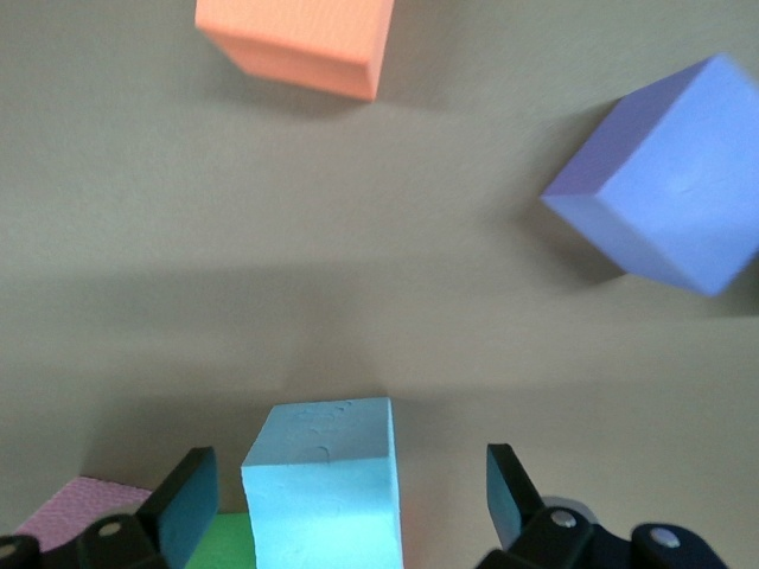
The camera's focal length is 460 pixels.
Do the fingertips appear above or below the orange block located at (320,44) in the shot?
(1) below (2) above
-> 1
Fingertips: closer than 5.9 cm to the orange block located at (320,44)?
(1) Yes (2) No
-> 2
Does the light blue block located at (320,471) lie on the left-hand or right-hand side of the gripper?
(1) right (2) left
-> 2
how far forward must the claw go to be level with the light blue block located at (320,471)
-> 1.3 cm
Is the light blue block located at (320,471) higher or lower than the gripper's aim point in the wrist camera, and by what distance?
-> Down: 1.4 cm
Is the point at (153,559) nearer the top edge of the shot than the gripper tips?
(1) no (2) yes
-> 1
